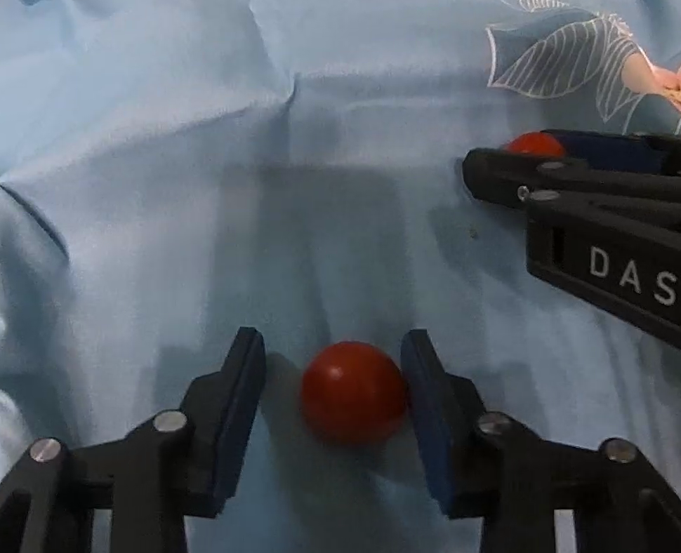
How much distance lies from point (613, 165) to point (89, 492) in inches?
7.02

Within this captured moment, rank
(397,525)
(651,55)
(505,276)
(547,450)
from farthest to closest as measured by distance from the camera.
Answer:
1. (651,55)
2. (505,276)
3. (397,525)
4. (547,450)

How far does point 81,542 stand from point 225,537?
5.3 cm

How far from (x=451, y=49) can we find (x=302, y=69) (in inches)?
2.41

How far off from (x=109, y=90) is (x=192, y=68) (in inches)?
1.30

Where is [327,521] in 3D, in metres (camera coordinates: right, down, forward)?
(-0.004, 0.070, 0.109)

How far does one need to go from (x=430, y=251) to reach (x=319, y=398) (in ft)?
0.213

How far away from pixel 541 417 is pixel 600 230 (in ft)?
0.258

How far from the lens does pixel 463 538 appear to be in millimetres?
107

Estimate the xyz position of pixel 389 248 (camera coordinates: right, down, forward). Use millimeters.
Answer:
(17, -10, 145)

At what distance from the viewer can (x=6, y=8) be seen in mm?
187

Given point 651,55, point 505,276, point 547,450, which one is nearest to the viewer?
point 547,450

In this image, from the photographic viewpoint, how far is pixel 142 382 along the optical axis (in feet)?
0.396

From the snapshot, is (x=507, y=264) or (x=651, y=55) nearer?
(x=507, y=264)

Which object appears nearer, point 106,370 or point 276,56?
point 106,370

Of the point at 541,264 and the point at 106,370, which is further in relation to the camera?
the point at 106,370

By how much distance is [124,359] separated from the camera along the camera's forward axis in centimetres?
12.3

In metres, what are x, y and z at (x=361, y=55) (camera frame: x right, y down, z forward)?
(0.008, -0.083, 0.146)

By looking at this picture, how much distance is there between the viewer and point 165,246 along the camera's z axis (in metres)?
0.138

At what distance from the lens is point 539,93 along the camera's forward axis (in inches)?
6.44

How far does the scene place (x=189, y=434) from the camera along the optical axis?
79mm

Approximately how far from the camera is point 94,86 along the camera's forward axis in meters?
0.132

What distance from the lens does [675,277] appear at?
0.178 ft
